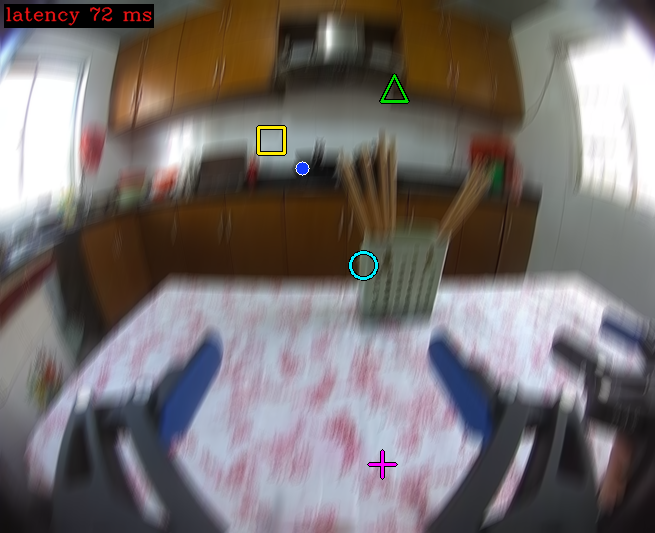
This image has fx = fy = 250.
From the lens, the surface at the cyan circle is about 0.36 m away.
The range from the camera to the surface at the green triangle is 1.54 m.
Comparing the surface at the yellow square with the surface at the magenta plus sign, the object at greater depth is the surface at the yellow square.
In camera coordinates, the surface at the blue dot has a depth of 1.57 m.
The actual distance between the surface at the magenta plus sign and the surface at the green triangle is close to 2.13 m.
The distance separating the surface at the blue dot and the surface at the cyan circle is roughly 1.39 m.
